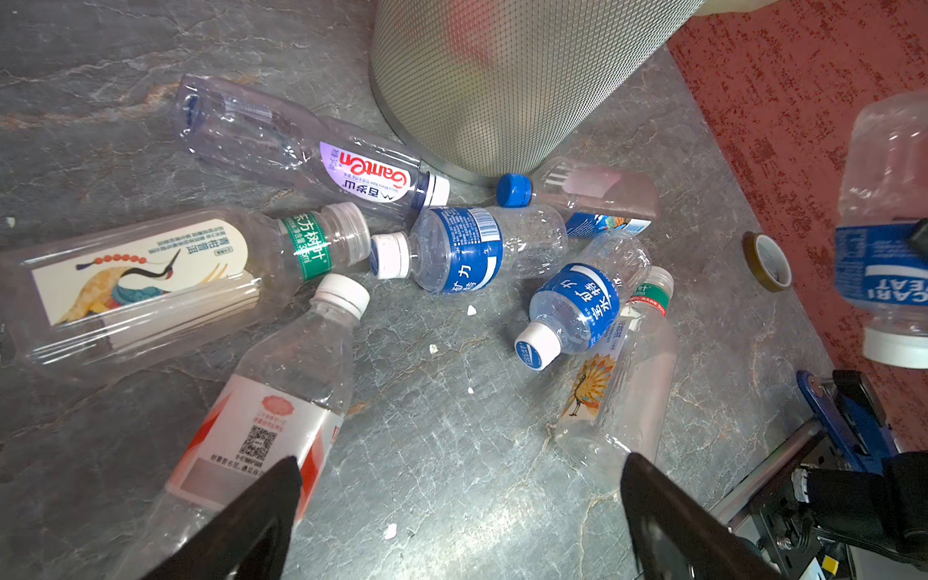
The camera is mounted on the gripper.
Query: Would the lens need a shorter focus distance for the white-capped bottle at pixel <114, 300> than for the blue-labelled bottle at pixel <462, 246>?
Result: yes
Query: Suppose the white-capped bottle at pixel <114, 300> leans over sideways onto the blue-labelled bottle at pixel <462, 246>. Which side of the white-capped bottle at pixel <114, 300> should be propped, left or right, camera's view?
Result: right
Query: To swap the places of the blue-labelled bottle at pixel <462, 246> and the white-capped bottle at pixel <114, 300>, which way in the image must the blue-labelled bottle at pixel <462, 246> move, right or left?
Result: left
Query: To focus on the white-capped bottle at pixel <114, 300> instead of the blue-labelled bottle at pixel <462, 246>, should a photographer set the lens nearer or farther?
Result: nearer
